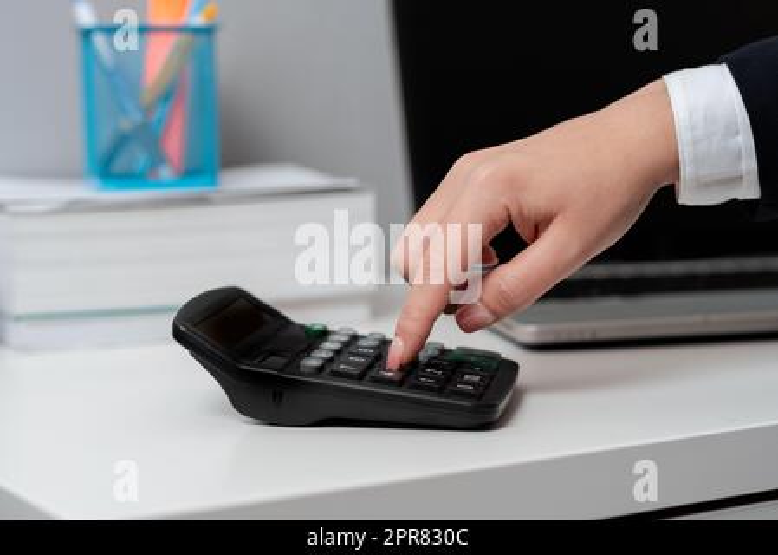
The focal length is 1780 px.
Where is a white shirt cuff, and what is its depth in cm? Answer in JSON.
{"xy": [713, 137], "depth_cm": 90.0}
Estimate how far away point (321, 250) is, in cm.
113.2
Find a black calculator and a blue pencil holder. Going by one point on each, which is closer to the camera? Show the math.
Black calculator: at (337, 372), depth ≈ 88.4 cm
Blue pencil holder: at (151, 110), depth ≈ 113.1 cm
Depths: 88.4 < 113.1
Closer to the camera: black calculator
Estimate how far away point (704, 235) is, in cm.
113.9
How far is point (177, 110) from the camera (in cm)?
113.9
